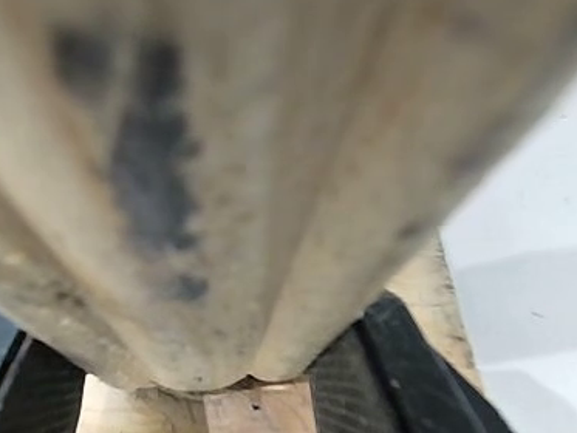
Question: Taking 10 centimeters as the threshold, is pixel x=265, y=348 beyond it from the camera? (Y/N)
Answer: N

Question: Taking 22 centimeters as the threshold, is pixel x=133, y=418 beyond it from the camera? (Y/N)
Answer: N

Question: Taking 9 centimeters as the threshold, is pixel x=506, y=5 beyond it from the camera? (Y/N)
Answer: N

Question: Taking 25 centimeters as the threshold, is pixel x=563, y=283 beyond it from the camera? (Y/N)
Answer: N

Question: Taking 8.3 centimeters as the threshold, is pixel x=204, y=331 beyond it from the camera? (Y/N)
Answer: N

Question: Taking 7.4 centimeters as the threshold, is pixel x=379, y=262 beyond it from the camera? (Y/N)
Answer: N

